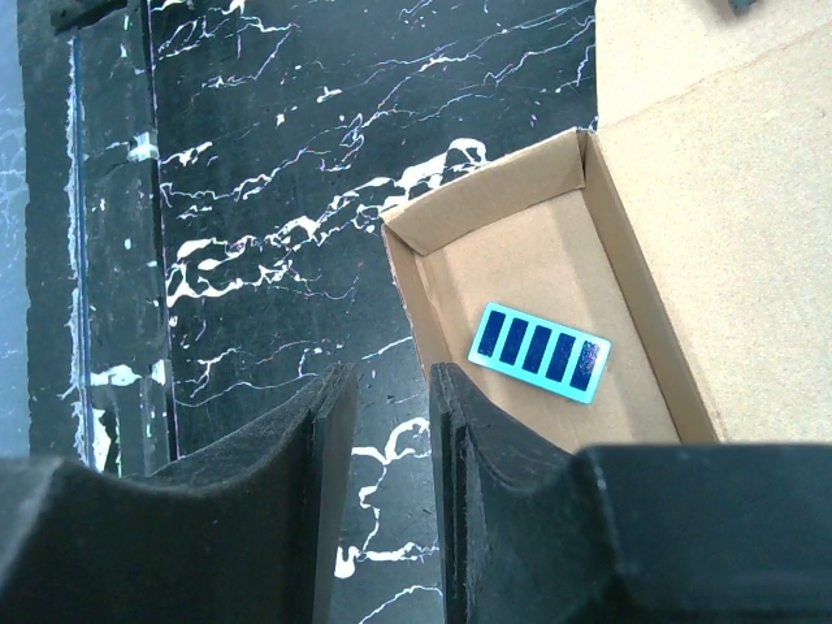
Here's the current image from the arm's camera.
Query: Could you tell me whether the small blue ribbed block would fit into a gap 0.05 m wide?
Result: yes
Query: What length does the small blue ribbed block have? Reply in plain English.
Result: The physical length of the small blue ribbed block comes to roughly 0.06 m.
Query: Tell me the distance between the camera and the box located at column 668, row 234. Reply in plain English.
Result: The box located at column 668, row 234 appears at a camera distance of 0.18 m.
Query: Checking: how far is the small blue ribbed block from my camera right now? Reply in plain English.
Result: Looking through the camera, the small blue ribbed block is about 0.22 m away.
